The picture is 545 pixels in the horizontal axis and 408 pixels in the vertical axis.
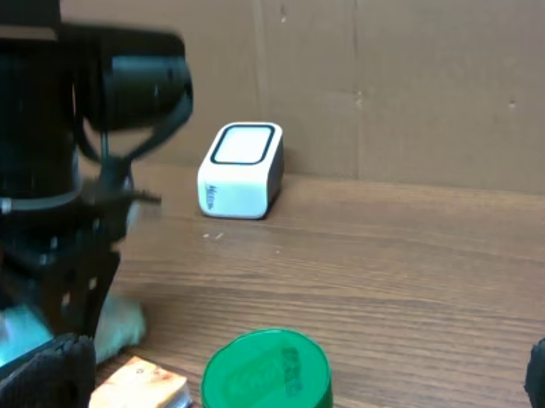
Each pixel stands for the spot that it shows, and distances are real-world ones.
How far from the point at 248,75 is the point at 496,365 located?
498mm

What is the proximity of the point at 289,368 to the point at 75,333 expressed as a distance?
0.161m

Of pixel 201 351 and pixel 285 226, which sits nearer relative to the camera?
pixel 201 351

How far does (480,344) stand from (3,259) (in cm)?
33.5

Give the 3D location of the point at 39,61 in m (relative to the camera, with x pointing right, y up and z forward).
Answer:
(-0.126, 0.078, 0.255)

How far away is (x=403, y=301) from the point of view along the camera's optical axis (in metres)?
0.395

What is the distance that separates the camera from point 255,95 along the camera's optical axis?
26.28 inches

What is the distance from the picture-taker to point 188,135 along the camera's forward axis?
2.473 ft

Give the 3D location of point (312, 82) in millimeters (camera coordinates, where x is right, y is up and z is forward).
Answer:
(58, 168, 621)

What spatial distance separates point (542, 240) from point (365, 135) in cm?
26.3

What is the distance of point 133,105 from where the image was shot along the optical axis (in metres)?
0.275

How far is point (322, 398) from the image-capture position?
216mm

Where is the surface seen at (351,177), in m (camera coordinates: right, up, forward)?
(0.118, 0.039, 0.657)

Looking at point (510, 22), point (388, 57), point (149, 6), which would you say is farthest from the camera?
point (149, 6)

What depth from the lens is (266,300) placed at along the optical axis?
41.8 centimetres

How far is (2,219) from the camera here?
28.0 cm

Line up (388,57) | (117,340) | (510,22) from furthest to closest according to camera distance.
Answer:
(388,57) → (510,22) → (117,340)

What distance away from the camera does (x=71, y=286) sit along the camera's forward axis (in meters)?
0.297

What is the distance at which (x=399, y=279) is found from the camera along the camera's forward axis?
425mm

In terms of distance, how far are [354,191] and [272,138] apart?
0.133m

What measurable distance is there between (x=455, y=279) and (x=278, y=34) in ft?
1.304

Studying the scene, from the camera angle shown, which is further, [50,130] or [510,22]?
[510,22]

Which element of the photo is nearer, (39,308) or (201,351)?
(39,308)
